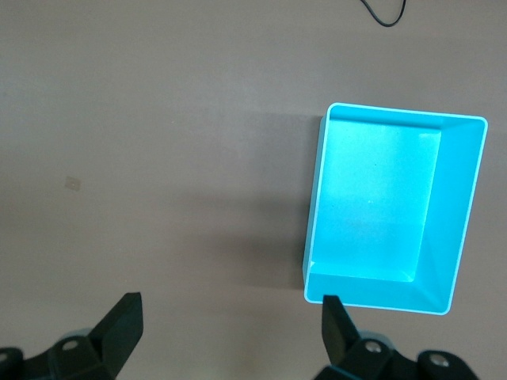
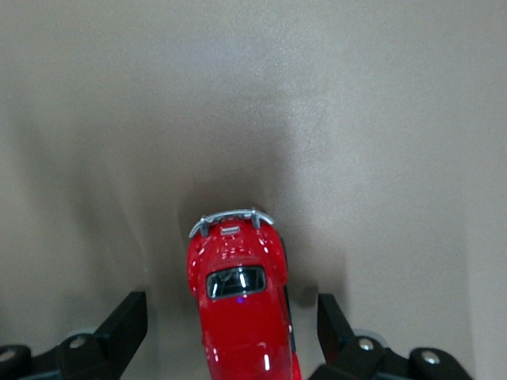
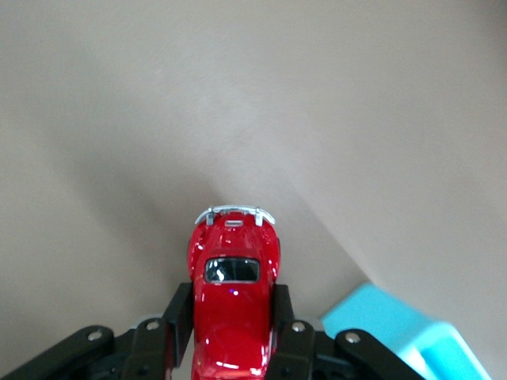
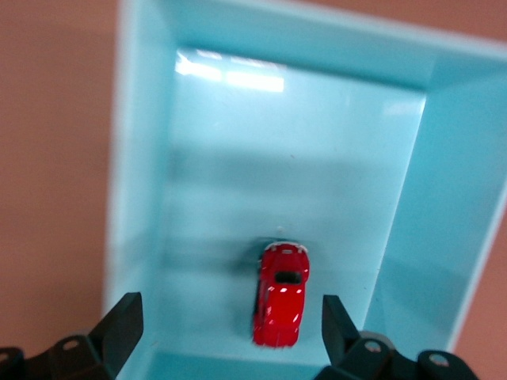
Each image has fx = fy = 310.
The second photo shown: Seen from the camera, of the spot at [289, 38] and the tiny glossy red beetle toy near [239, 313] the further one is the spot at [289, 38].
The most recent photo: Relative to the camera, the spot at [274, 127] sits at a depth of 28 cm.
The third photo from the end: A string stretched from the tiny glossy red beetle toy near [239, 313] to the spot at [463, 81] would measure 15 cm.
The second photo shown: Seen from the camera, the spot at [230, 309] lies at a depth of 12 cm.
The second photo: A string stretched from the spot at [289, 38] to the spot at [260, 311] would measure 12 cm.
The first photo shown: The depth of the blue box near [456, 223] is 49 cm.
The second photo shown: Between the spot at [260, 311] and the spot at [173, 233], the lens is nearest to the spot at [260, 311].
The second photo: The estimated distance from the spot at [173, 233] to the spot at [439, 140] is 14 cm.
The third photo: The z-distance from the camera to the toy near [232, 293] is 13 cm.
